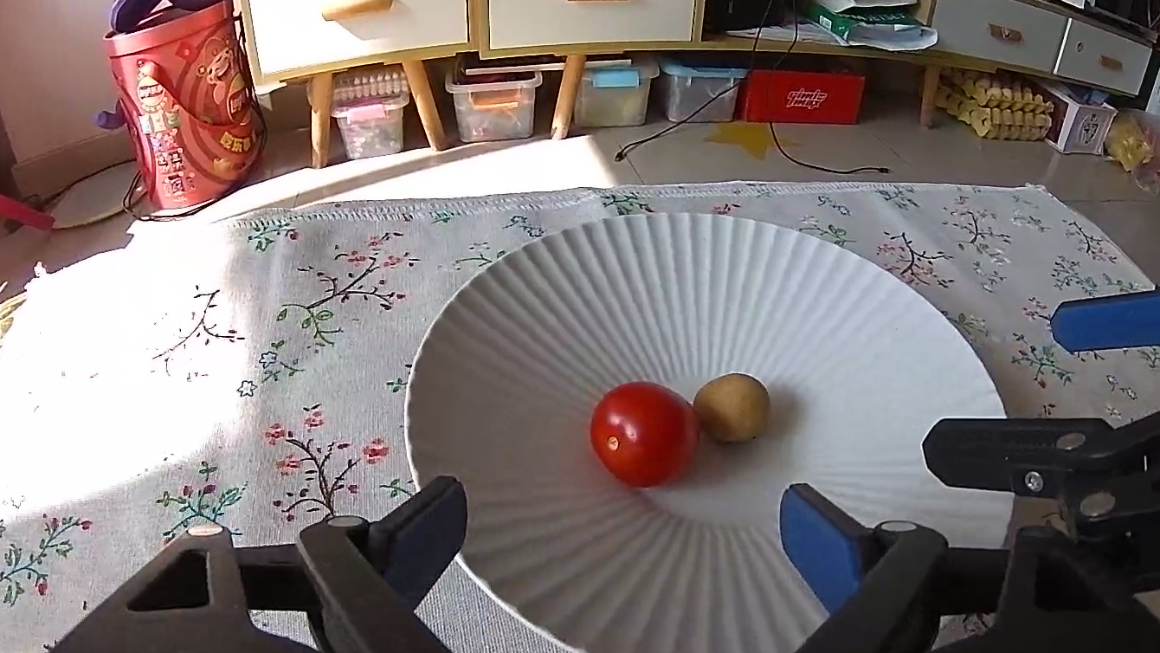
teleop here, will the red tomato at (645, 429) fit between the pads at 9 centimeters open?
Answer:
yep
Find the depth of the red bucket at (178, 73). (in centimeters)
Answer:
81.4 centimeters
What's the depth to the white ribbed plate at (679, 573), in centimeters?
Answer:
18.5 centimeters
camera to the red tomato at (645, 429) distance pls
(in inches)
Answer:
8.1 inches
